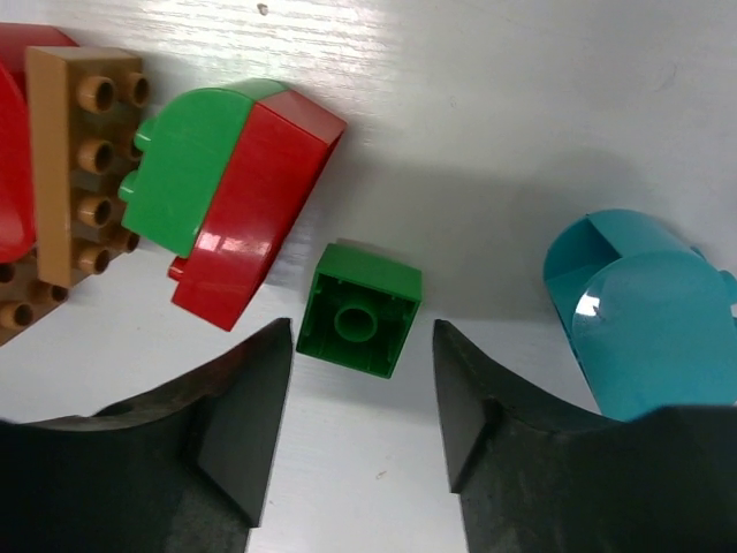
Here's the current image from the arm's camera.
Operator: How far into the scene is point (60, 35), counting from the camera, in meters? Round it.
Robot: Around 0.12 m.
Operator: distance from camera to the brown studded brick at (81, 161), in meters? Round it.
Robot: 0.12 m or so.
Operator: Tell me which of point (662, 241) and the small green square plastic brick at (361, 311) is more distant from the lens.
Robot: The small green square plastic brick at (361, 311) is more distant.
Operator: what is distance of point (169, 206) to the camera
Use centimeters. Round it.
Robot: About 12 cm from the camera.
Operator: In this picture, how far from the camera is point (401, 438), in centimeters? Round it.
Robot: Somewhere near 19 cm.
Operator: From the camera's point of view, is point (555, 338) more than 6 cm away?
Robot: yes
